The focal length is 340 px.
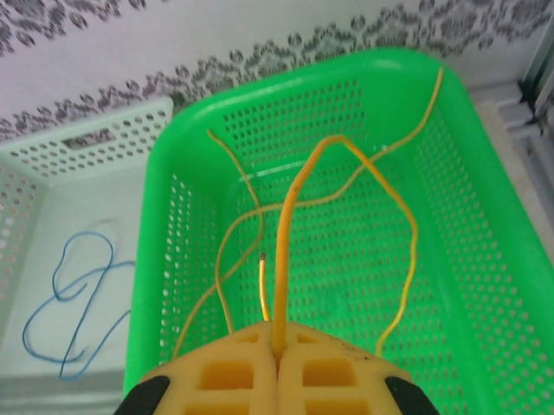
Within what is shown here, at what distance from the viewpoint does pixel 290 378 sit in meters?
0.063

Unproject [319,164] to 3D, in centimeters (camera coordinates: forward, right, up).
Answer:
(35.9, 4.5, 4.9)

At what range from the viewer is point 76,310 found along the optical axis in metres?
0.372

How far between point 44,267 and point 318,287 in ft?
1.109

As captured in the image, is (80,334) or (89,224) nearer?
(80,334)

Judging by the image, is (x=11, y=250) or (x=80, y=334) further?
(x=11, y=250)

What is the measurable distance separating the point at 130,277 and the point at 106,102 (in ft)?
0.649

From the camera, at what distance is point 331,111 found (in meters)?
0.323

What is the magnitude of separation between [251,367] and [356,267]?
0.248m

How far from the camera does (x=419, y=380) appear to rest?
0.253 metres

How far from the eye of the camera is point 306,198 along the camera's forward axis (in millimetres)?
347

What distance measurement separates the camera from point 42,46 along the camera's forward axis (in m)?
0.317

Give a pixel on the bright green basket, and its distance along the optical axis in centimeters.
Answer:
(165, 173), 30.5 centimeters

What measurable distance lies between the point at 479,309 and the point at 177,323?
221 millimetres

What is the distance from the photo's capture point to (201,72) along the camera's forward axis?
0.351m

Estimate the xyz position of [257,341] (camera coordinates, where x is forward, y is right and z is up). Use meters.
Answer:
(0.079, -0.005, -0.031)

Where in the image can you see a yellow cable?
(286, 242)

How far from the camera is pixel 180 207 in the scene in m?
0.310

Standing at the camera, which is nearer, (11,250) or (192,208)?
(192,208)
